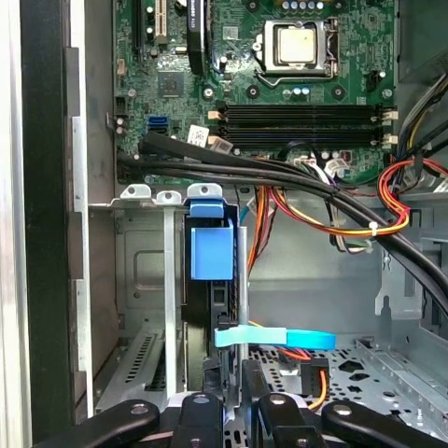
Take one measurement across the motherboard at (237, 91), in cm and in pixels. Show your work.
Physical span ≈ 24.4 cm
Edge pixels: (115, 91), (394, 91)
Span in pixels = 394 - 115 = 279 px
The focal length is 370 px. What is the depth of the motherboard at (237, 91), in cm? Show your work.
Distance = focal length * physical span / span in pixels = 370 * 24.4 / 279 = 32.4 cm
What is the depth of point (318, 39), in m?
0.318
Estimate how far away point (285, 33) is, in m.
0.315
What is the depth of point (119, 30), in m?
0.318
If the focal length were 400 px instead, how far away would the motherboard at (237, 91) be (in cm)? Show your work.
Distance = focal length * physical span / span in pixels = 400 * 24.4 / 279 = 35.0 cm
